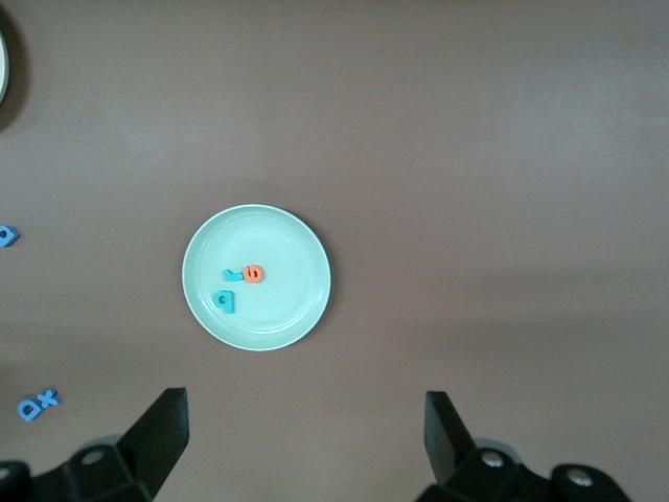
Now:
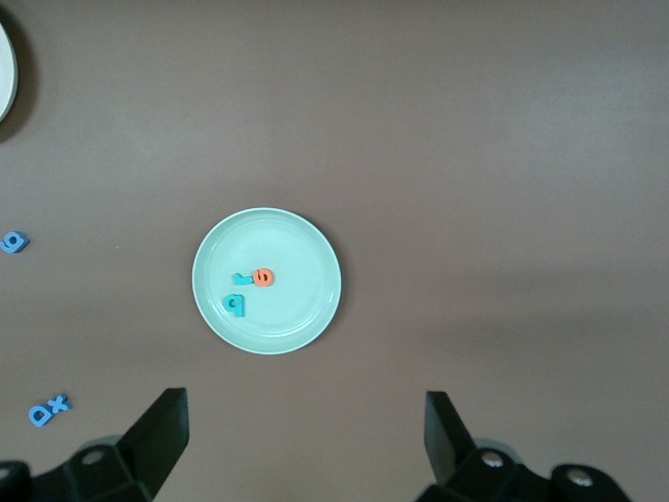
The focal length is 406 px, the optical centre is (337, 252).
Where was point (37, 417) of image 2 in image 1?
[26, 412]
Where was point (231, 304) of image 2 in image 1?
[221, 301]
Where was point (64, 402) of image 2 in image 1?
[53, 396]
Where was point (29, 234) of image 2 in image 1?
[20, 228]
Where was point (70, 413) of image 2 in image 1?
[60, 408]
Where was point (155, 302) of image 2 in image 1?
[145, 298]
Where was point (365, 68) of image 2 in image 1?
[356, 66]
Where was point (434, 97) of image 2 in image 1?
[425, 96]
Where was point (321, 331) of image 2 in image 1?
[311, 328]
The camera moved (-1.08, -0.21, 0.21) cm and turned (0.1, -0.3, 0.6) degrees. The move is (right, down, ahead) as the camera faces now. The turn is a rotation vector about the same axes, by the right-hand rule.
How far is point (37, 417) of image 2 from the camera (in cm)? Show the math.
In image 1: (26, 412)
Lens distortion: small
With the camera's turn undone = (26, 412) rotated by (-0.1, 0.3, -0.6) degrees = (31, 415)
Parallax in x = 31 - 37 = -6 px, too small to triangulate
Depth by eye ~ 59.9 cm
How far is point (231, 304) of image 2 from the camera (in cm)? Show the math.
In image 1: (221, 301)
Lens distortion: small
With the camera's turn undone = (221, 301) rotated by (-0.1, 0.3, -0.6) degrees = (224, 303)
Parallax in x = 224 - 231 = -7 px, too small to triangulate
Depth by eye ~ 55.7 cm
